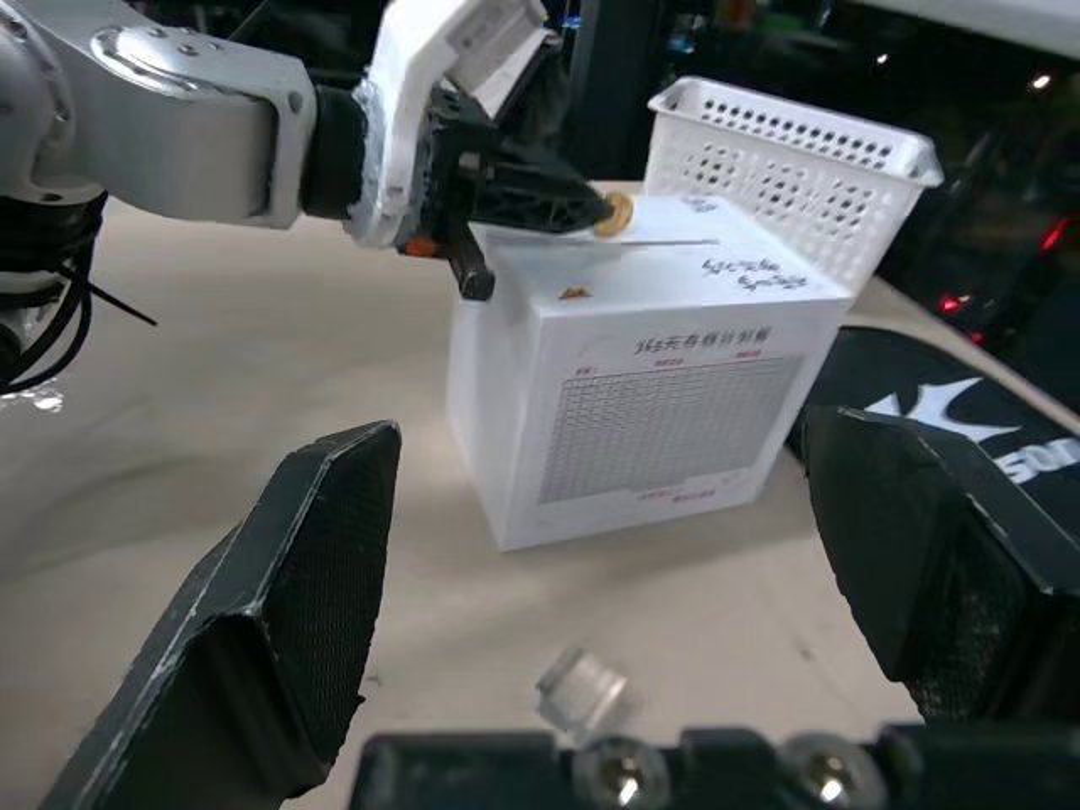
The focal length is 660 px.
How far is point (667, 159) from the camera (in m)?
0.589
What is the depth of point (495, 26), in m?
0.222
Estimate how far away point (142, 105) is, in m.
0.198
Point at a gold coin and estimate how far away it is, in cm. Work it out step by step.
Pixel: (613, 226)
Edge pixels: (608, 237), (623, 194)
Span in pixels = sqrt((623 - 608)^2 + (237 - 194)^2) = 46 px
Actual span: about 2.1 cm
Depth = focal length * actual span / span in pixels = 660 * 2.1 / 46 = 30.1 cm
